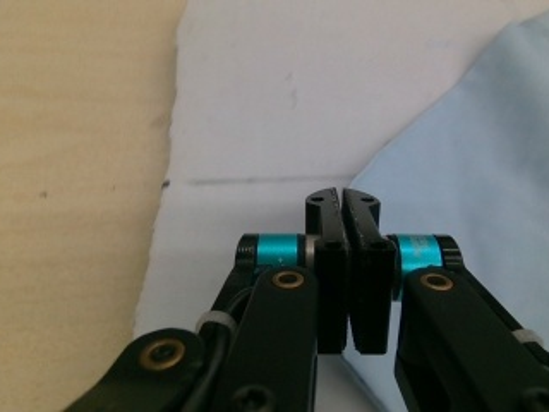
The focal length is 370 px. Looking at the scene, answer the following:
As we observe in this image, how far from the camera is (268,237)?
89mm

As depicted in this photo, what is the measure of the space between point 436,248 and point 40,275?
142mm

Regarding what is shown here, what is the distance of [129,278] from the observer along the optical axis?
0.148m

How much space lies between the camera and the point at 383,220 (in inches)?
5.56

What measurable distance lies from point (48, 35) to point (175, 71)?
0.306 feet

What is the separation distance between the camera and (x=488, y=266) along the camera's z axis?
13.5cm

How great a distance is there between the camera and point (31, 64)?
0.680ft

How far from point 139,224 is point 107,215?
0.014 metres

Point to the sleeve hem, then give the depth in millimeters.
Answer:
[421,145], 162 millimeters

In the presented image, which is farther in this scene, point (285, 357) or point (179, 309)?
point (179, 309)

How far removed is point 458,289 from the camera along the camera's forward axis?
0.222 ft

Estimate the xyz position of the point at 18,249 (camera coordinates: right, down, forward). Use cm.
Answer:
(-10.1, 1.7, 15.5)

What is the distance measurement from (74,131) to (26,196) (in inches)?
1.49

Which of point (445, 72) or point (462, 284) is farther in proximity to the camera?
point (445, 72)

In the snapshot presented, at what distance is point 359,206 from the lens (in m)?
0.098

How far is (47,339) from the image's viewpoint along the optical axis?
0.136 m

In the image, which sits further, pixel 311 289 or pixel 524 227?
pixel 524 227

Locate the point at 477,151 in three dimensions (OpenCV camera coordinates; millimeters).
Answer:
(92, -25, 161)
